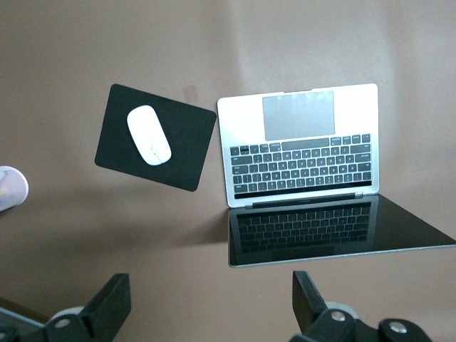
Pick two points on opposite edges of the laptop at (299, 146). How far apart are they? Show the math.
True span ≈ 30.1 cm
Opposite edges: (222, 154), (378, 139)
Apparent span = sqrt((378 - 222)^2 + (154 - 139)^2) = 157 px
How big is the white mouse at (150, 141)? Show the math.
True span ≈ 11.3 cm
Opposite edges: (136, 107), (160, 164)
Apparent span = sqrt((160 - 136)^2 + (164 - 107)^2) = 62 px
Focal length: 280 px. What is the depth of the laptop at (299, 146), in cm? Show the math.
Distance from the camera = focal length * true span / apparent span = 280 * 30.1 / 157 = 53.7 cm
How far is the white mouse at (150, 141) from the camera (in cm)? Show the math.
Distance from the camera = focal length * true span / apparent span = 280 * 11.3 / 62 = 51.0 cm
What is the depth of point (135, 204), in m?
0.549
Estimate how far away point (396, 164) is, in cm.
54.2
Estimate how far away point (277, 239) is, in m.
0.418
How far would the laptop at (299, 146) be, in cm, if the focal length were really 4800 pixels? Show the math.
Distance from the camera = focal length * true span / apparent span = 4800 * 30.1 / 157 = 920.3 cm
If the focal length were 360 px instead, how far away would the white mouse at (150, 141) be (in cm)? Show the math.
Distance from the camera = focal length * true span / apparent span = 360 * 11.3 / 62 = 65.6 cm
